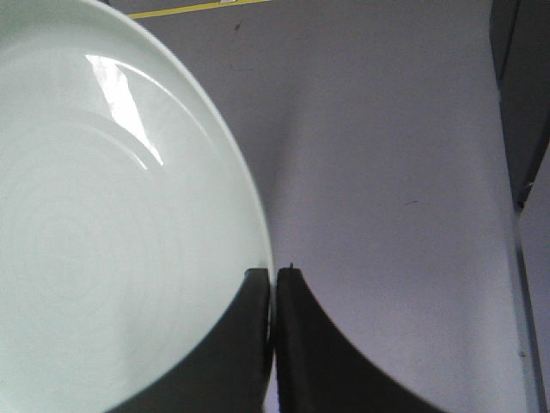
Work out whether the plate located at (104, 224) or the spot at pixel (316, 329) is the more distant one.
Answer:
The plate located at (104, 224) is deeper.
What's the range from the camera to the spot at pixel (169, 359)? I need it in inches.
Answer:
Approximately 6.3 in.
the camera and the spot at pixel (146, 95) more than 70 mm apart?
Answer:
yes
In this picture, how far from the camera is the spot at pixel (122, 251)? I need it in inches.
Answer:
The camera is 6.5 in from the spot at pixel (122, 251).
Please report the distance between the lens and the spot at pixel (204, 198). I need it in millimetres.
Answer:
The depth is 158 mm.
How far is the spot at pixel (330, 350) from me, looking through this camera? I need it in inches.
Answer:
It's 3.1 in away.
